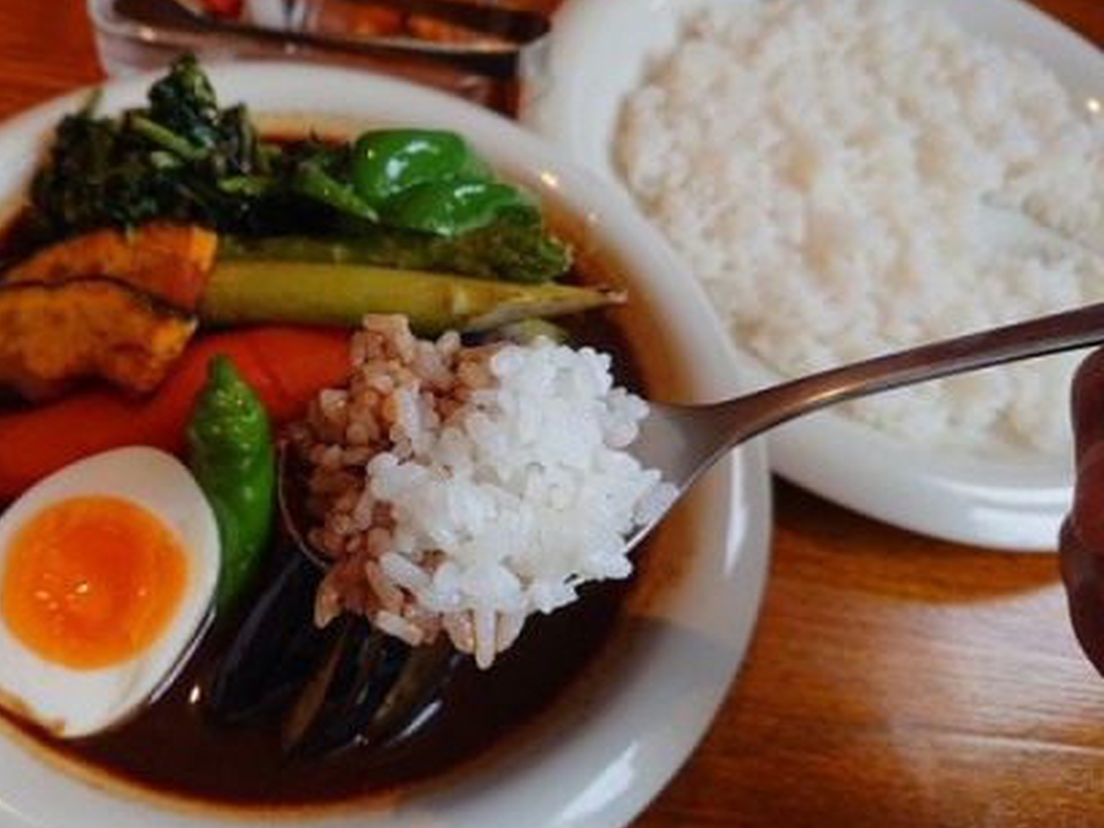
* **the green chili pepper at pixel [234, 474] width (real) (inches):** 0.5
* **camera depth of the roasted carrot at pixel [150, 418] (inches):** 13.2
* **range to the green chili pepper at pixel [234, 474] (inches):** 12.5
